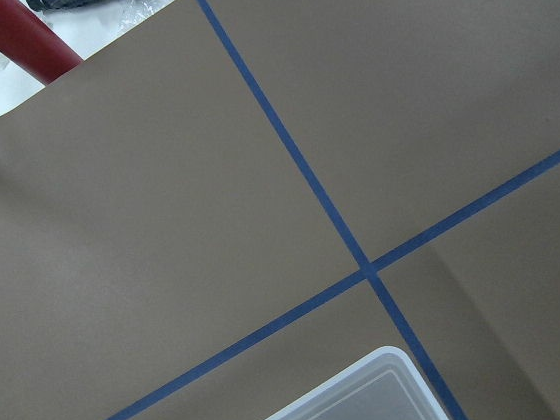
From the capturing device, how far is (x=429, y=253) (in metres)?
0.410

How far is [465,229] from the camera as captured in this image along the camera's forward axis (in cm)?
40.8

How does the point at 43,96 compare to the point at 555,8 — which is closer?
the point at 555,8

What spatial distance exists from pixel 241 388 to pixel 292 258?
0.124 m

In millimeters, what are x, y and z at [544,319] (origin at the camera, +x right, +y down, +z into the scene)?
(210, 87, 375)

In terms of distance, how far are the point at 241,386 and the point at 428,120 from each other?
30.0 cm

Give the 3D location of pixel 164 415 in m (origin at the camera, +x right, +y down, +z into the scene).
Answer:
(-0.106, 0.188, 0.426)

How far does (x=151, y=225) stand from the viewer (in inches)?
19.10

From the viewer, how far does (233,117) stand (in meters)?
0.497

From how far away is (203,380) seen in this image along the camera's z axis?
0.427 metres

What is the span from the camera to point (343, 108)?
0.468m

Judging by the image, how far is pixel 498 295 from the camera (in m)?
0.388

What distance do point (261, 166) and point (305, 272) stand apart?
118 millimetres

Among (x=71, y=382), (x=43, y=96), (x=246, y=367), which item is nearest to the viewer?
(x=246, y=367)

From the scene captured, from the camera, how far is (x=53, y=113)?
0.561 metres

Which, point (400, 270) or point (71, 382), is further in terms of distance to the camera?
point (71, 382)

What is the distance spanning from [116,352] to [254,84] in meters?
0.310

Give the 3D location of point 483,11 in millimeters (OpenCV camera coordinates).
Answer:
(201, -196, 459)

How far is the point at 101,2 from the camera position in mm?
718

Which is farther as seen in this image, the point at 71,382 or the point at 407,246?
the point at 71,382

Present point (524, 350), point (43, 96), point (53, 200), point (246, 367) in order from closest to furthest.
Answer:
point (524, 350), point (246, 367), point (53, 200), point (43, 96)

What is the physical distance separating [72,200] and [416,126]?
14.85 inches

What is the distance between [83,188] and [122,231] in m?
0.077
